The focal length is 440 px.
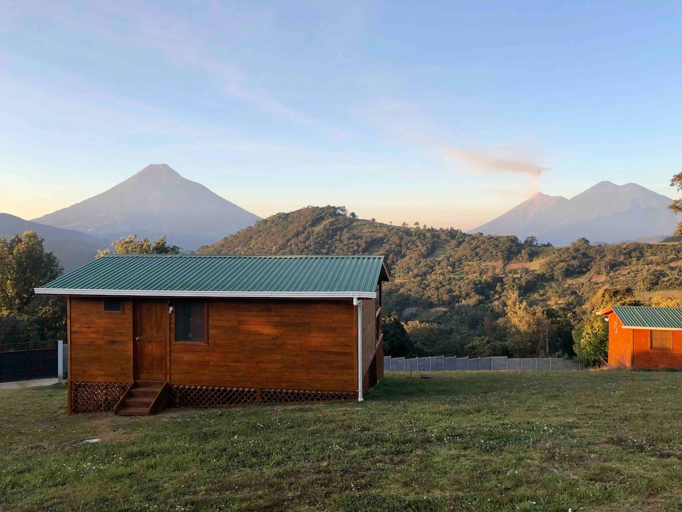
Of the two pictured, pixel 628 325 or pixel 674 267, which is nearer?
pixel 628 325

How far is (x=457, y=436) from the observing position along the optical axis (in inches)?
295

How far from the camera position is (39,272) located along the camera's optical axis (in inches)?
1271

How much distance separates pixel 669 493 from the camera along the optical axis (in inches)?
195

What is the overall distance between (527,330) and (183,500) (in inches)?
1789

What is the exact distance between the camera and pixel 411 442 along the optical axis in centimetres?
721

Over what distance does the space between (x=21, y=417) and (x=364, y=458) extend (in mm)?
10655

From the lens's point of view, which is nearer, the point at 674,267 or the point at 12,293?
the point at 12,293

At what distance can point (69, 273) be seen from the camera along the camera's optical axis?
12.4m

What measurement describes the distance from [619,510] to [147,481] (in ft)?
19.3

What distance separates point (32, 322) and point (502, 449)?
32.0m

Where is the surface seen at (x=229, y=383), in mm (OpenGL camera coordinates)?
(-2911, -3326, -11414)

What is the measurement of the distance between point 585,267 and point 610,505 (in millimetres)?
79119

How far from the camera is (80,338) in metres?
11.9

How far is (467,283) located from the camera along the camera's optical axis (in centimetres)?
6944

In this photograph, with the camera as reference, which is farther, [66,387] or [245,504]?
[66,387]

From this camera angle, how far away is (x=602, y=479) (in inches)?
213

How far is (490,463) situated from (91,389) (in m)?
10.6

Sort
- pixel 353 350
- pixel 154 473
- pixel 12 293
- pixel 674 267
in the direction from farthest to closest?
1. pixel 674 267
2. pixel 12 293
3. pixel 353 350
4. pixel 154 473

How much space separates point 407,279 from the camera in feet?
261

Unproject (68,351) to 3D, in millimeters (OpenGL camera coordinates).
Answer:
(-7356, -2585, -11820)

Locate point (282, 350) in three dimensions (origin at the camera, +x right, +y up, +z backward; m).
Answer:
(-1.50, -2.42, -11.20)

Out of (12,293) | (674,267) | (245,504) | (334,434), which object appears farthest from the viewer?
(674,267)
